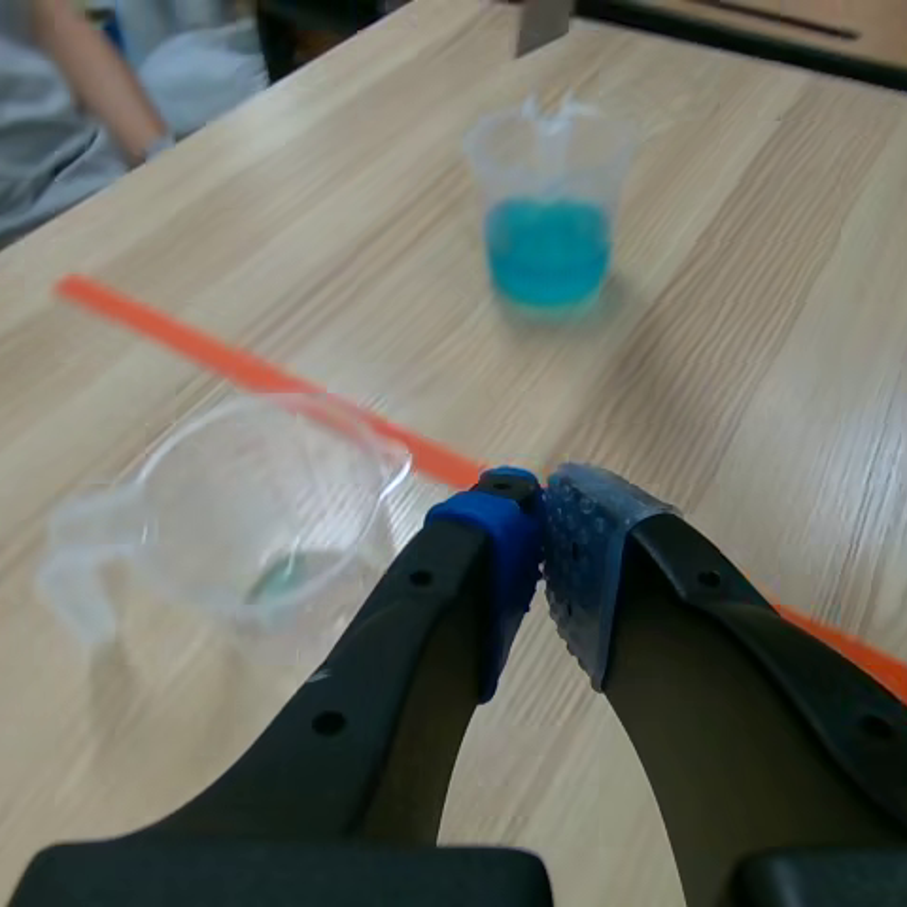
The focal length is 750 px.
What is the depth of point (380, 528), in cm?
34.5
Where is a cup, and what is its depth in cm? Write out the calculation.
Position in the image: (560, 265)
Opposite edges: (515, 302), (557, 112)
Span in pixels = √((557 − 515)² + (302 − 112)²) = 195 px
True span ≈ 11.4 cm
Depth = focal length × true span ÷ span in pixels = 750 × 11.4 ÷ 195 = 43.8 cm
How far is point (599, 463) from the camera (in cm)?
37.5
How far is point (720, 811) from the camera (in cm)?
7.1
